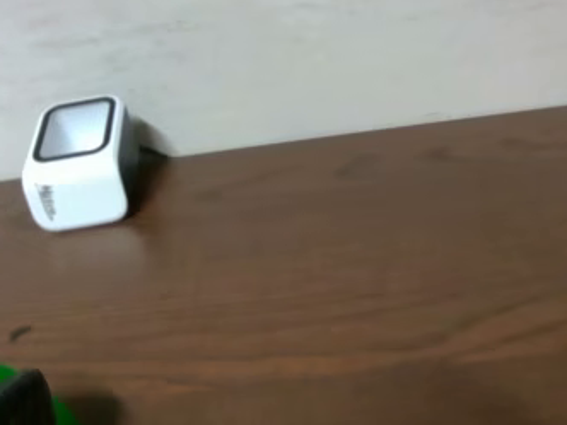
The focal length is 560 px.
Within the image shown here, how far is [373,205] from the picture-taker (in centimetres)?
46.3

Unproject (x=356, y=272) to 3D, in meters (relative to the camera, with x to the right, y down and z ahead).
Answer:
(0.052, 0.042, 0.390)

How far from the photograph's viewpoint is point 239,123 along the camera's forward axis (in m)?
0.60

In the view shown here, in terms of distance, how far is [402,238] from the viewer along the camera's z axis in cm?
41.3

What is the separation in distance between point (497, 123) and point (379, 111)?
0.400 ft

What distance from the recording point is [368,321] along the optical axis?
1.129ft

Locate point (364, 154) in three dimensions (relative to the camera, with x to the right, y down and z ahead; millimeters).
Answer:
(82, -58, 549)

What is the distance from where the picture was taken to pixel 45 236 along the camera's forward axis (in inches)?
20.72

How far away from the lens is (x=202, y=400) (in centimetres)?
31.8

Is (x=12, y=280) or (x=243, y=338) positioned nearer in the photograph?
(x=243, y=338)

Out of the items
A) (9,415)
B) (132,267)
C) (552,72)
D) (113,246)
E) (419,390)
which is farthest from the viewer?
(552,72)

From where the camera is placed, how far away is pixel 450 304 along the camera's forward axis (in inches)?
13.48

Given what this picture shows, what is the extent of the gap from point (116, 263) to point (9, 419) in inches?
15.31

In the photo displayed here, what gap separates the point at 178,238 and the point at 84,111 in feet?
0.57

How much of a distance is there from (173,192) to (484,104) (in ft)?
1.09

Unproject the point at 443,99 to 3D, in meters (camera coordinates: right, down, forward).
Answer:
(0.168, -0.118, 0.572)

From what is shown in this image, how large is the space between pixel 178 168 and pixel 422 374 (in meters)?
0.38

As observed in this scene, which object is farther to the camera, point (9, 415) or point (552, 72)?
point (552, 72)

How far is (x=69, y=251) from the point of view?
49.3 centimetres

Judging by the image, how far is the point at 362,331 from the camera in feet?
1.11

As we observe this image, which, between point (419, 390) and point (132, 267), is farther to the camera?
point (132, 267)

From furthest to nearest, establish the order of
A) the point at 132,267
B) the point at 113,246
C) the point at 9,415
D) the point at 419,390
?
the point at 113,246
the point at 132,267
the point at 419,390
the point at 9,415

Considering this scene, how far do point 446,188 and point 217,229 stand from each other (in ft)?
0.65
